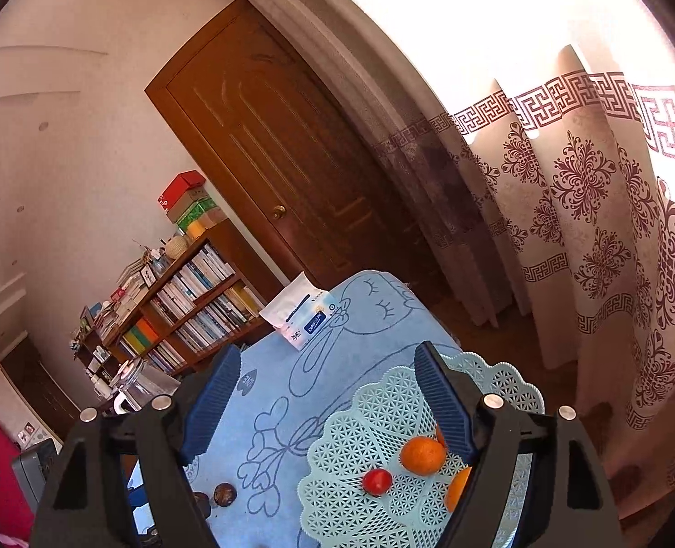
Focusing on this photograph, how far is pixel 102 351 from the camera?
1.91 metres

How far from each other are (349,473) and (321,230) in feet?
4.19

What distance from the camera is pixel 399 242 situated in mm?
1408

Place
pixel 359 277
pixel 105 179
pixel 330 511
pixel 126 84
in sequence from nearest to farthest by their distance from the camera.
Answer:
pixel 330 511 < pixel 359 277 < pixel 126 84 < pixel 105 179

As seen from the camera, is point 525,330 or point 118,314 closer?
point 525,330

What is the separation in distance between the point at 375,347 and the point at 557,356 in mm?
706

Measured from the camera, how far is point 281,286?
1.53 m

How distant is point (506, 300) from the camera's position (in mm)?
1002

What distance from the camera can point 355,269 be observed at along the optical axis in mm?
1496

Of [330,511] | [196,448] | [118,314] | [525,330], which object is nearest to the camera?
[196,448]

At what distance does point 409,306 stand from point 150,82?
5.963 feet

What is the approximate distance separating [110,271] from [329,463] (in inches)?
87.33

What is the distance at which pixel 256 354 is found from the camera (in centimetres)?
62.4

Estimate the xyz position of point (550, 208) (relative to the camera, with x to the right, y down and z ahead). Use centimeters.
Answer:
(47.0, -14.2, 46.8)

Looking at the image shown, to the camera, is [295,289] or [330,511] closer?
[330,511]

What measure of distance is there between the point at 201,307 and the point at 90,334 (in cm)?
182.0

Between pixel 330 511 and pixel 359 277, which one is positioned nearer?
pixel 330 511

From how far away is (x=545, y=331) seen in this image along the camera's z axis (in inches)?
24.86

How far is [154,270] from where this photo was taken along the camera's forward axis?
138.5cm

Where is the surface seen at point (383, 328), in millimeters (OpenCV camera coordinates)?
(70, 83, 417)

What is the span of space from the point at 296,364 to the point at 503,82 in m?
0.56

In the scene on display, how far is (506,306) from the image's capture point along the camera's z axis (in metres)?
1.02

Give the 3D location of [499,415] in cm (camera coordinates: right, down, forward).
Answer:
(4.9, 4.2, 6.5)
